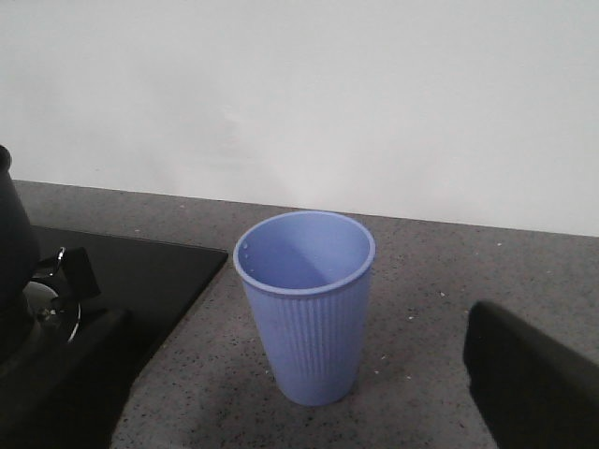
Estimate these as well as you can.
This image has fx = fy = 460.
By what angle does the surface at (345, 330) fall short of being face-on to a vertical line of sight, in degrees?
Around 83 degrees

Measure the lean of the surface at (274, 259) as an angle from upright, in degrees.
Around 15 degrees

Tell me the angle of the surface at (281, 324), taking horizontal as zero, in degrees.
Around 84 degrees

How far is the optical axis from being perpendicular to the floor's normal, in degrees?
Around 32 degrees

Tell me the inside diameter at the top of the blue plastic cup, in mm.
Around 77mm

